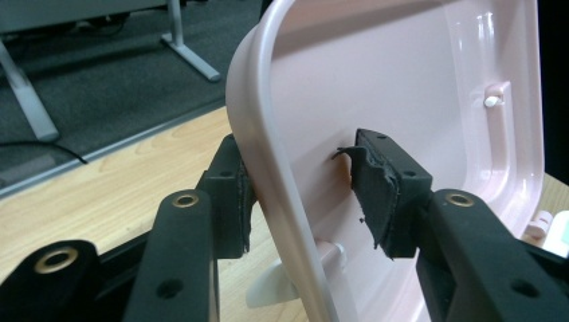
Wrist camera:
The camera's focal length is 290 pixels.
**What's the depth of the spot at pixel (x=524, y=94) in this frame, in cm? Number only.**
24

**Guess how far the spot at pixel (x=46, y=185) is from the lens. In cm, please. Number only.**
29

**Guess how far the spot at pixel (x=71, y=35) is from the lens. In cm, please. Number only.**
162

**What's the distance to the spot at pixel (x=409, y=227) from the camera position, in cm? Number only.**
9

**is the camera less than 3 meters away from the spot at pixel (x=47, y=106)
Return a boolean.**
true

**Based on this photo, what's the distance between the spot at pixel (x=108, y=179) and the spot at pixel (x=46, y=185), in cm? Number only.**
6

